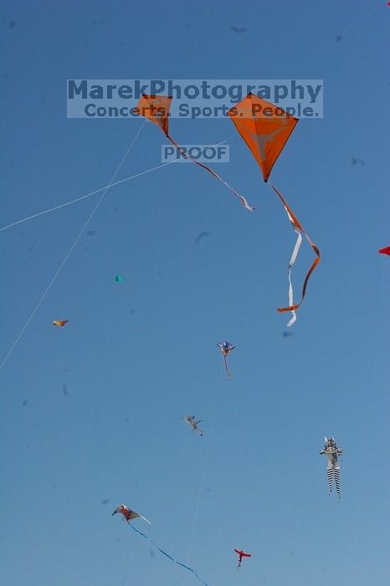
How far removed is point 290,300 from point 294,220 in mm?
1067

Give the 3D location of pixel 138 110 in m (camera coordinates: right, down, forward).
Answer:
(-0.86, -2.79, 10.55)

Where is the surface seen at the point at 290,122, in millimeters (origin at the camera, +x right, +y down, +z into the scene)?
(1338, -2377, 9664)

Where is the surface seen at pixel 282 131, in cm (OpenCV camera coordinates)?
(123, -227, 973)

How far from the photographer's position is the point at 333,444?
16.0m

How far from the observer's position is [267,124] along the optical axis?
31.9ft

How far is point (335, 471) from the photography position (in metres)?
15.9

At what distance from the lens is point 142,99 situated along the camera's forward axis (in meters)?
10.5

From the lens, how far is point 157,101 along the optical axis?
34.4ft

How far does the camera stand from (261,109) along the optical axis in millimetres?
9672

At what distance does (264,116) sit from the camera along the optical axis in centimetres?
969

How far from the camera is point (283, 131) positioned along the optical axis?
31.9 feet

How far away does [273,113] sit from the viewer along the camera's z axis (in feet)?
31.8

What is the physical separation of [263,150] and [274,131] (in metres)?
0.30
